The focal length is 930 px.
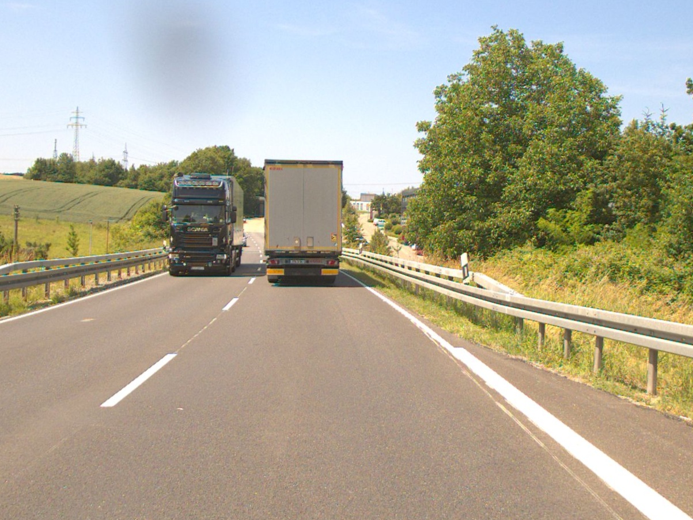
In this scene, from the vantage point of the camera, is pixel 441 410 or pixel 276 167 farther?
pixel 276 167

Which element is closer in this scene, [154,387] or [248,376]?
[154,387]

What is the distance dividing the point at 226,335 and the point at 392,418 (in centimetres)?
748

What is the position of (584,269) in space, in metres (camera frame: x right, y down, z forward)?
(7.26, 0.27, 28.36)

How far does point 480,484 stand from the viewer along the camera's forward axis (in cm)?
616

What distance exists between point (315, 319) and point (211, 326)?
2.35 m

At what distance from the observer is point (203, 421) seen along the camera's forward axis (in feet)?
26.9

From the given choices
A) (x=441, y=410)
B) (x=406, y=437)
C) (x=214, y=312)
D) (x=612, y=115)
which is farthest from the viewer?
(x=612, y=115)

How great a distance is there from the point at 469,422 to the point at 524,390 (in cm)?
195

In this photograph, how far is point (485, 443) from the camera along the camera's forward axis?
7.46 m

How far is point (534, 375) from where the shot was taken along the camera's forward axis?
11.2m

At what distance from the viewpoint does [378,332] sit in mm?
16240

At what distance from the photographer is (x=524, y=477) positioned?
248 inches

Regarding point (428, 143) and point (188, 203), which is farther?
point (428, 143)

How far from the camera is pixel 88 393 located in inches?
378

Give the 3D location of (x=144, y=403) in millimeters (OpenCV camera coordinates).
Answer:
(-1949, 1321, 9026)

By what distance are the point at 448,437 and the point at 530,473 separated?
1.32 metres

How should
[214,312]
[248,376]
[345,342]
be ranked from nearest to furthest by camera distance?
[248,376] < [345,342] < [214,312]

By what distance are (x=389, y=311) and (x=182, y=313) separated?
452 centimetres

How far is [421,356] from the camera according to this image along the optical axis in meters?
13.0

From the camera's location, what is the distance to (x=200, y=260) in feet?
126

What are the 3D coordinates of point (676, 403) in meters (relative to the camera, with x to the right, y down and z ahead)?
(3.18, 1.32, 8.97)

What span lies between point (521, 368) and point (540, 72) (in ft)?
123
